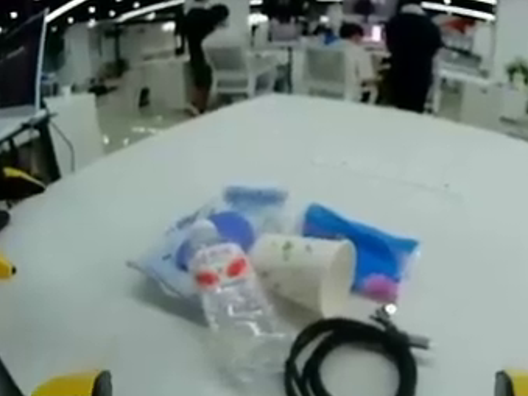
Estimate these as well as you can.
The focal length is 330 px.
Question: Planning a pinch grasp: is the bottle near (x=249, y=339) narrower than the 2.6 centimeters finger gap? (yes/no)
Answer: No.

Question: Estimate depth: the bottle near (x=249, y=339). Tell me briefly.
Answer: From the viewpoint of this photo, the bottle near (x=249, y=339) is 23.2 centimeters away.

